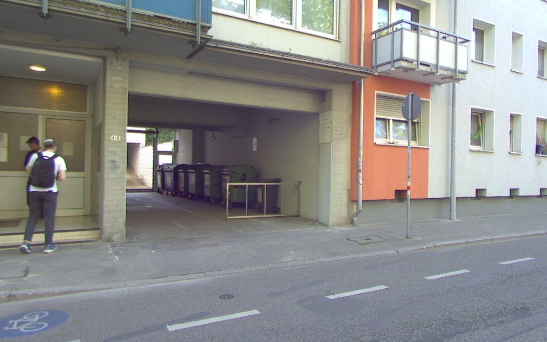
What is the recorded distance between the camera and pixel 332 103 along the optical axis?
10.0 meters

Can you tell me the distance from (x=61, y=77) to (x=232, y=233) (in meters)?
5.32

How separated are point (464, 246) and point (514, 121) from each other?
8051mm

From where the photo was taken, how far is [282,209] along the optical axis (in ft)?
40.6

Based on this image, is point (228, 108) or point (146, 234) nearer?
point (146, 234)

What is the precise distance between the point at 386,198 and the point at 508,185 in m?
6.06

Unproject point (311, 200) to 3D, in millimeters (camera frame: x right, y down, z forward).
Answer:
(1069, 782, 10978)

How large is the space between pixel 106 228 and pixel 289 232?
3751mm

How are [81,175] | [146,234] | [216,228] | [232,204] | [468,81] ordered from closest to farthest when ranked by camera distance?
[146,234] → [216,228] → [81,175] → [468,81] → [232,204]

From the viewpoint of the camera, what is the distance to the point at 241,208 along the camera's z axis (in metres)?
12.7

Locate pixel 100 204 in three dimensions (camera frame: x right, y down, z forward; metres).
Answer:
(-3.22, 0.61, 7.53)

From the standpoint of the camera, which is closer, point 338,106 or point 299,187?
point 338,106

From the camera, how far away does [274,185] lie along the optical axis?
12.4m

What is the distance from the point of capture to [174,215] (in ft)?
34.7

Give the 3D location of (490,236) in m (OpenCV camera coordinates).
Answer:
(5.20, 1.50, 9.33)

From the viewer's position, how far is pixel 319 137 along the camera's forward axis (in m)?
10.4

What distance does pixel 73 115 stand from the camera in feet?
31.1

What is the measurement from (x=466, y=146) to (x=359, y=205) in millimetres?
4641

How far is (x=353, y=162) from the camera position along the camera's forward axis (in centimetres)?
1018

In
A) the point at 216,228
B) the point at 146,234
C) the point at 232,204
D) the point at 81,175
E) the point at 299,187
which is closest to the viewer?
the point at 146,234

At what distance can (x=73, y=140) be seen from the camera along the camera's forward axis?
946cm

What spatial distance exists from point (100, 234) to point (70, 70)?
3707mm

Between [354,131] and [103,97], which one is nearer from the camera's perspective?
[103,97]
